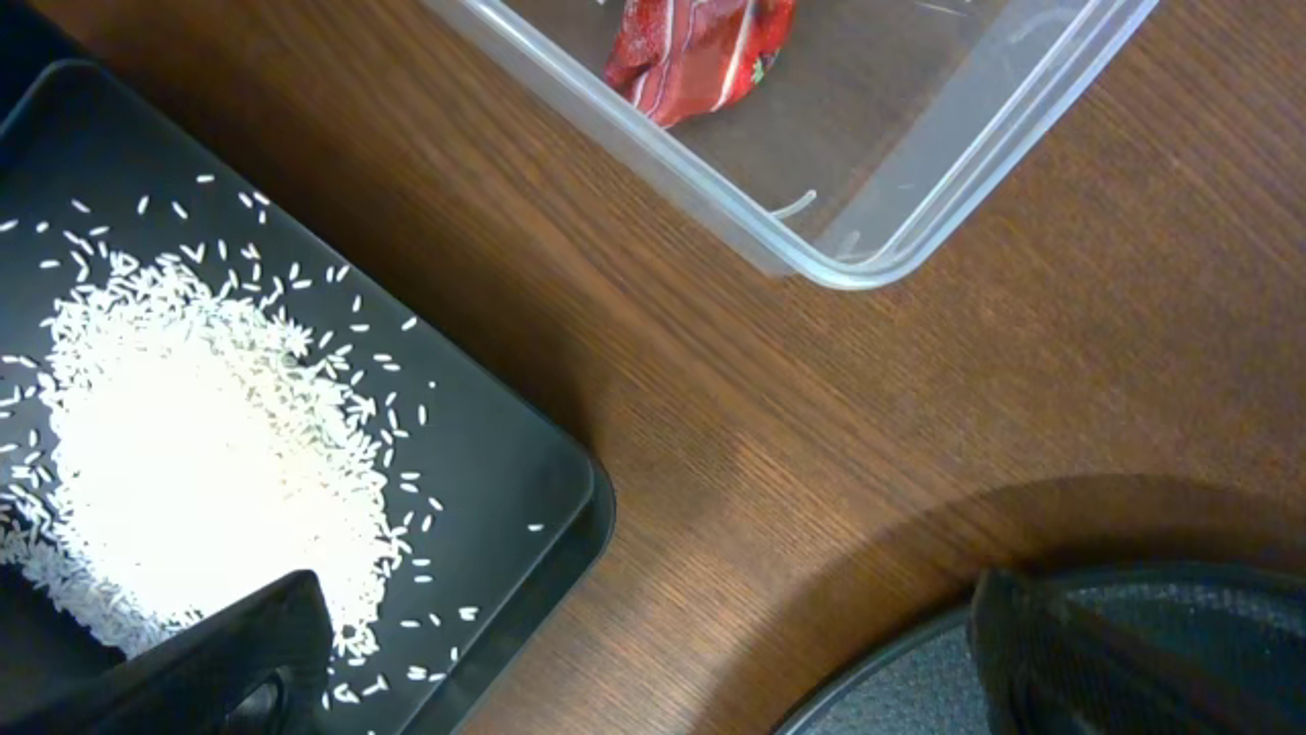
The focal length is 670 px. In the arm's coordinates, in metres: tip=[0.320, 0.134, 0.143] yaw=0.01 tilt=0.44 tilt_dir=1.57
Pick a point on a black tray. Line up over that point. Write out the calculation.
Black tray: at (92, 150)
Spot straight below the gripper: (651, 452)
Offset right in the image ~ -0.202 m
Offset up in the image ~ 0.108 m
Image right, in the arm's axes = (cos(yaw), sin(yaw)) = (cos(0.01), sin(0.01)) = (1.000, 0.010)
Image up, in the arm's axes = (-sin(yaw), cos(yaw)) = (-0.010, 1.000)
Move = offset right * image right + offset up * image up = -0.202 * (1.000, 0.010) + 0.108 * (-0.010, 1.000) = (-0.203, 0.106) m
New position = tip + move = (0.320, 0.134) + (-0.203, 0.106) = (0.117, 0.240) m
Distance to move = sqrt((-0.203)**2 + 0.106**2) = 0.229 m
Lined up already (within 0.02 m)? 0.229 >= 0.02, so no
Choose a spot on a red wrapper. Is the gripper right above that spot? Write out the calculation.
Red wrapper: at (690, 60)
Spot straight below the gripper: (651, 452)
Offset right in the image ~ 0.011 m
Offset up in the image ~ 0.133 m
Image right, in the arm's axes = (cos(yaw), sin(yaw)) = (cos(0.01), sin(0.01)) = (1.000, 0.010)
Image up, in the arm's axes = (-sin(yaw), cos(yaw)) = (-0.010, 1.000)
Move = offset right * image right + offset up * image up = 0.011 * (1.000, 0.010) + 0.133 * (-0.010, 1.000) = (0.010, 0.133) m
New position = tip + move = (0.320, 0.134) + (0.010, 0.133) = (0.330, 0.267) m
Distance to move = sqrt(0.010**2 + 0.133**2) = 0.133 m
Lined up (within 0.02 m)? 0.133 >= 0.02, so no
